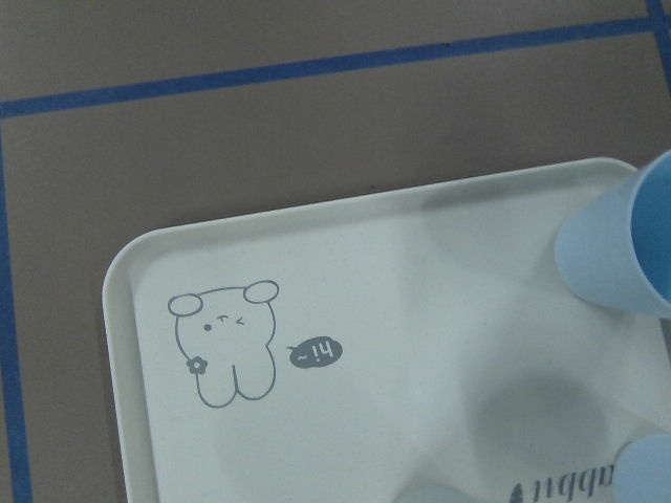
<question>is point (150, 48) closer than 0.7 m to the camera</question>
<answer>yep</answer>
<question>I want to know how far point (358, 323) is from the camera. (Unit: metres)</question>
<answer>0.267 m</answer>
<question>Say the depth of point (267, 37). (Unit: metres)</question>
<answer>0.286 m</answer>
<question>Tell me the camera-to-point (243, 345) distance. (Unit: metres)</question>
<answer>0.264 m</answer>
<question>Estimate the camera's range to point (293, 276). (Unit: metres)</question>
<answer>0.269 m</answer>
